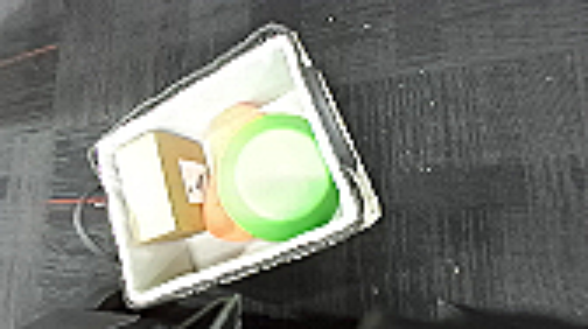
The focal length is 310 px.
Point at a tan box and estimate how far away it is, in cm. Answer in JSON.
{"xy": [159, 159], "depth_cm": 49.0}
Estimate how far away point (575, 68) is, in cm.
41.5
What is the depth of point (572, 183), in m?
0.403
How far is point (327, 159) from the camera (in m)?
0.366
